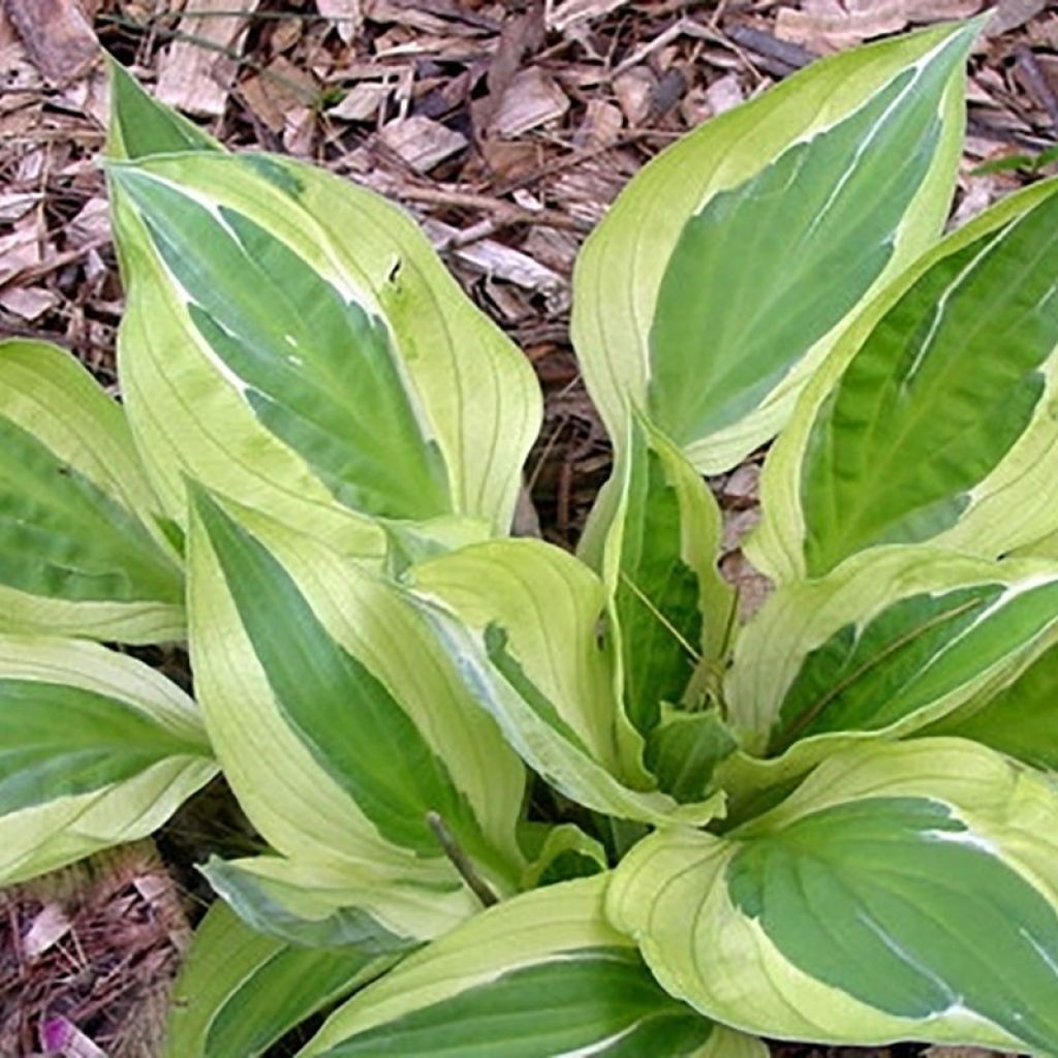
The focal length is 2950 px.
> How much is the width of the variegated hosta leaf @ (x=766, y=243)? No need to be exact.
About 3 inches
> Can you estimate how far the variegated hosta leaf @ (x=766, y=243) is from the wood chip @ (x=499, y=260)? No need to be exact.
About 7 inches
> Please determine how far apart the brown wood chip piece @ (x=423, y=141) and the leaf stem @ (x=460, y=861) are. No need to be exact.
About 14 inches
> For a 2 inches opening, is the brown wood chip piece @ (x=423, y=141) narrow enough?
Yes
